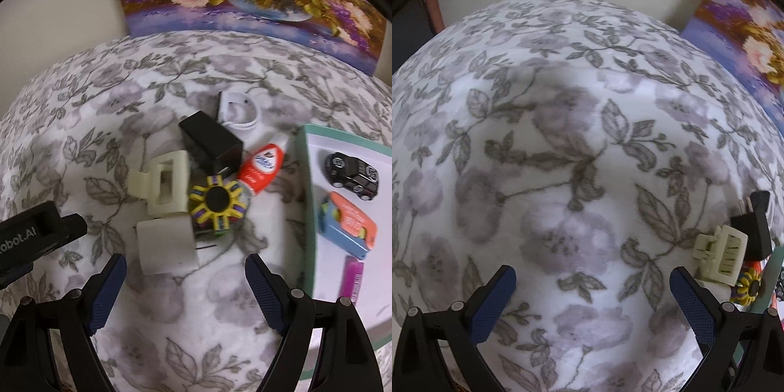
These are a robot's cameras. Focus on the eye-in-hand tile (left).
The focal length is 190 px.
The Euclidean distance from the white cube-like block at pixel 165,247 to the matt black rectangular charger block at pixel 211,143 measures 0.082 m.
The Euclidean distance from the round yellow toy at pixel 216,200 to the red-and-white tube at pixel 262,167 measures 0.056 m.
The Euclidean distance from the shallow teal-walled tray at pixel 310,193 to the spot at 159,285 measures 0.146 m.
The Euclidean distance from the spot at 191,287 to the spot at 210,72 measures 0.261 m.
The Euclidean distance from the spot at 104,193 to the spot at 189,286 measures 0.123 m.
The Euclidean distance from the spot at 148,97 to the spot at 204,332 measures 0.269 m.
